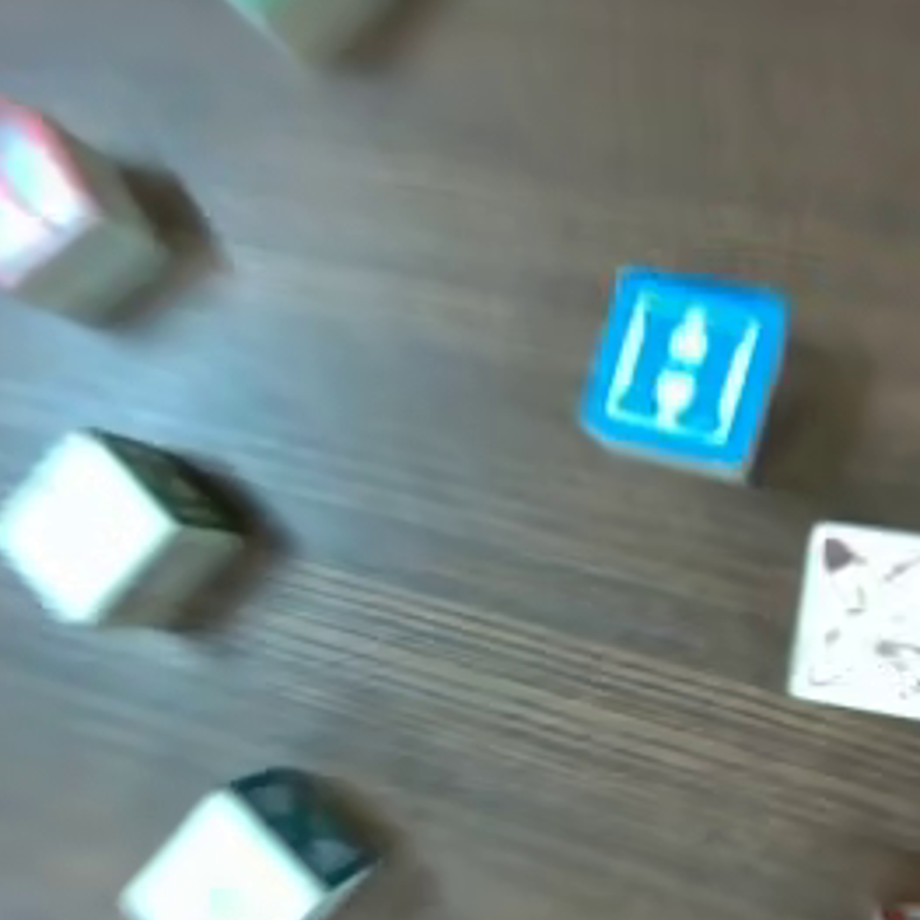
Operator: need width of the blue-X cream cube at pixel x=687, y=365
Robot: about 3.1 cm
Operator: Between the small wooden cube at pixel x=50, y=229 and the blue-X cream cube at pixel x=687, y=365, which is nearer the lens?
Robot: the blue-X cream cube
